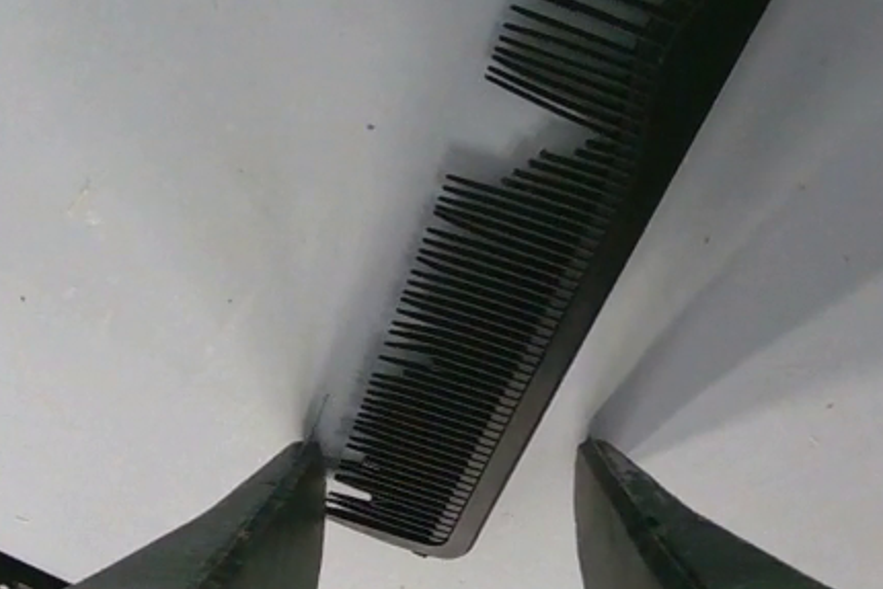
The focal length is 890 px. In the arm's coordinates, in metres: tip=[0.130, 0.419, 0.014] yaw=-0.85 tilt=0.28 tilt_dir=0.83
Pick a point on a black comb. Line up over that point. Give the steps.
Black comb: pixel (635, 13)
Going straight down, the gripper lands at: (449, 458)
Offset right in the picture ≈ 0.022 m
Offset up in the picture ≈ 0.074 m
Picture right, in the arm's axes = (cos(yaw), sin(yaw)) = (cos(-0.85), sin(-0.85)) = (0.660, -0.751)
Picture up, in the arm's axes = (-sin(yaw), cos(yaw)) = (0.751, 0.660)
Move = offset right * picture right + offset up * picture up = 0.022 * (0.660, -0.751) + 0.074 * (0.751, 0.660) = (0.070, 0.032) m
Target = tip + move = (0.130, 0.419) + (0.070, 0.032) = (0.200, 0.451) m
Length of the move = sqrt(0.070^2 + 0.032^2) = 0.077 m
Lined up to begin with (within 0.02 m)? 0.077 >= 0.02, so no
